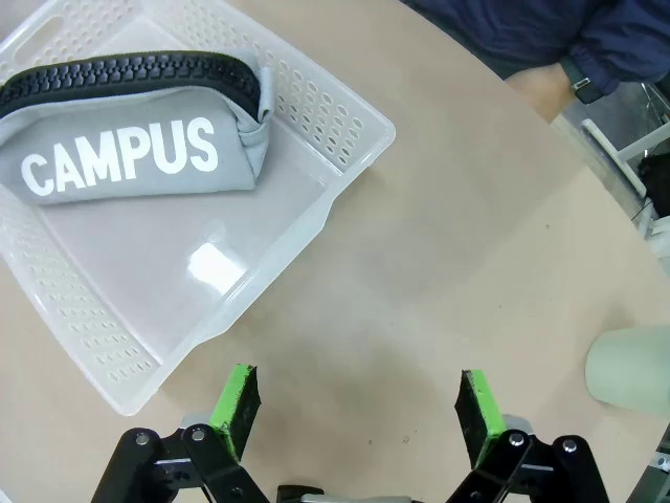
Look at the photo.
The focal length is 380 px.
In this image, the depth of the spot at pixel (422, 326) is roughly 26.2 cm.
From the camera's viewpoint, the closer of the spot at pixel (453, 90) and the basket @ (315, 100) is the basket @ (315, 100).
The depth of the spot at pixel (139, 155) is 21.7 cm.
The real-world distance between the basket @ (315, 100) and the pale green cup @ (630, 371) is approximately 30.0 cm.
